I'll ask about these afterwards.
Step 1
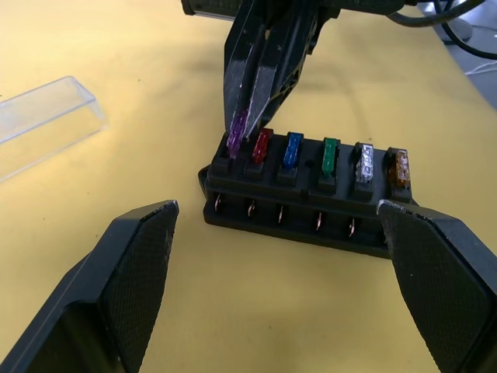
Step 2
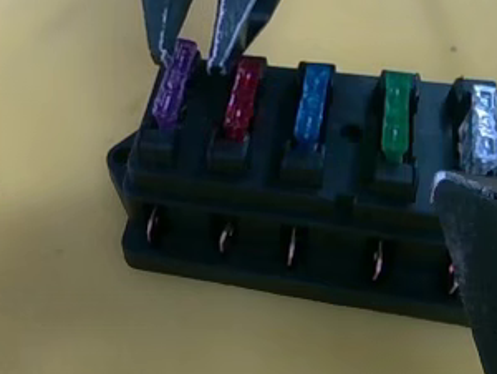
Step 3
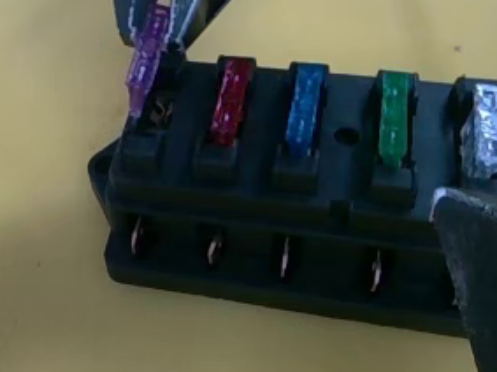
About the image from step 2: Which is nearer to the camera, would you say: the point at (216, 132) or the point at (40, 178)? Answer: the point at (216, 132)
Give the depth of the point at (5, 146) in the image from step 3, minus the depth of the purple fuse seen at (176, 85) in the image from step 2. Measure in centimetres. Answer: 3.3cm
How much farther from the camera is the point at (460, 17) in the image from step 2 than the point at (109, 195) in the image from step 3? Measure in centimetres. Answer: 6.4cm
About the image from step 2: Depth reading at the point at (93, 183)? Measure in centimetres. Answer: ~16.5cm
